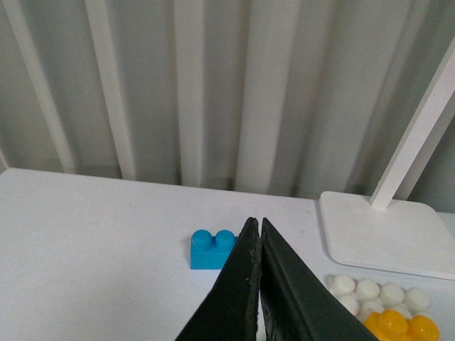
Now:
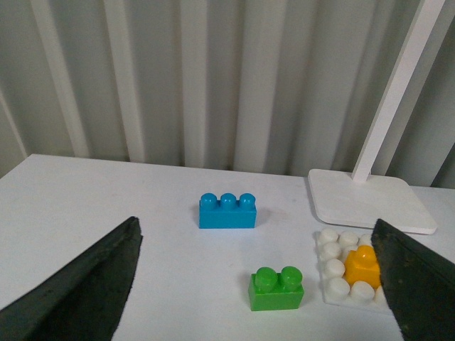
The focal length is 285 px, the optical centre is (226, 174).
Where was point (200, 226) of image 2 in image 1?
[191, 267]
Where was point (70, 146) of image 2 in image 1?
[54, 157]
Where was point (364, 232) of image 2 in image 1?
[387, 279]
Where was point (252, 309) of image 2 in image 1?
out of view
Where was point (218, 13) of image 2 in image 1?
[218, 10]
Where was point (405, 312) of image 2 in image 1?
on the gripper
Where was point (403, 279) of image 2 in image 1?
on the gripper
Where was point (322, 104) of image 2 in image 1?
[339, 118]
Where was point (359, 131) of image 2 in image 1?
[380, 148]
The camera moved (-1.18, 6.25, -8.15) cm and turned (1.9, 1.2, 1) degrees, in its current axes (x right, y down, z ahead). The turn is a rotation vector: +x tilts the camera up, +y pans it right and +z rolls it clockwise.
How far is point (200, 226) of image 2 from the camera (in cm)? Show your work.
In image 1: (191, 267)
Lens distortion: small
Corrected for the turn = (191, 267) rotated by (-1.9, -1.2, -1) degrees = (186, 279)
Parallax in y = 279 − 226 = 53 px
Pixels from centre = 279 − 174 = 105 px
Depth = (focal length × move down − pixels from centre × move ahead) ÷ parallax = (285 × 6.25 − 105 × (-8.15)) ÷ 53 = (1781.25 − (-855.75)) ÷ 53 = 2637 ÷ 53 = 49.8 cm
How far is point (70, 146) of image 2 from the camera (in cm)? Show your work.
In image 1: (54, 157)
Lens distortion: small
Corrected for the turn = (54, 157) rotated by (-1.9, -1.2, -1) degrees = (46, 169)
Parallax in x = 46 − 70 = -24 px
Pixels from centre = 46 − 226 = -180 px
Depth = (focal length × move right − pixels from centre × move ahead) ÷ parallax = (285 × (-1.18) − (-180) × (-8.15)) ÷ (-24) = (-336.3 − 1467) ÷ (-24) = -1803.3 ÷ (-24) = 75.1 cm
